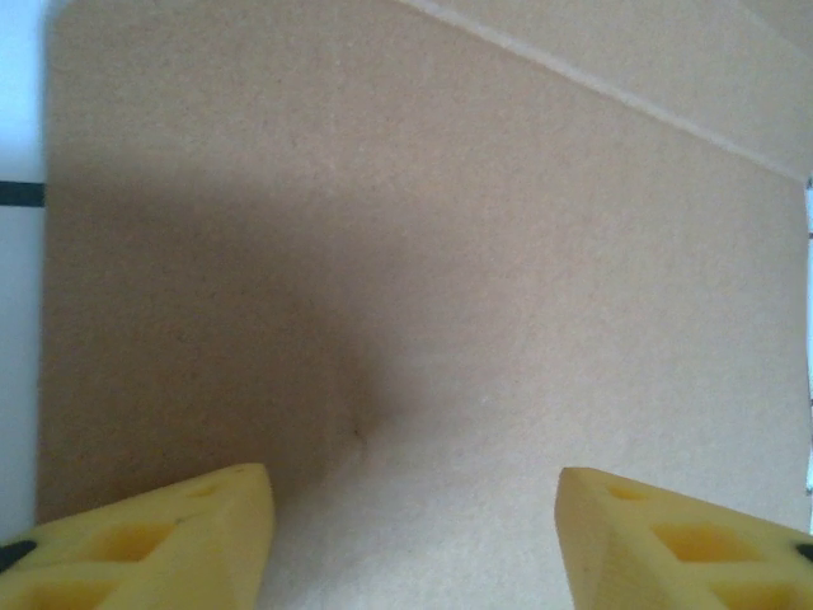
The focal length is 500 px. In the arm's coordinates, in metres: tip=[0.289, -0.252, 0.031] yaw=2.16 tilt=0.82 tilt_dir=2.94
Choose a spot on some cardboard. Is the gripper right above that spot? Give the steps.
Cardboard: at (365, 254)
Going straight down, the gripper lands at: (348, 467)
Error right in the image ~ 0.004 m
Error up in the image ~ 0.048 m
Image right, in the arm's axes = (cos(yaw), sin(yaw)) = (cos(2.16), sin(2.16)) = (-0.556, 0.831)
Image up, in the arm's axes = (-sin(yaw), cos(yaw)) = (-0.831, -0.556)
Move = error right * image right + error up * image up = 0.004 * (-0.556, 0.831) + 0.048 * (-0.831, -0.556) = (-0.042, -0.023) m
Goal = tip + move = (0.289, -0.252) + (-0.042, -0.023) = (0.247, -0.275) m
Distance to move = sqrt((-0.042)**2 + (-0.023)**2) = 0.048 m
Lined up (within 0.02 m)? 0.048 >= 0.02, so no
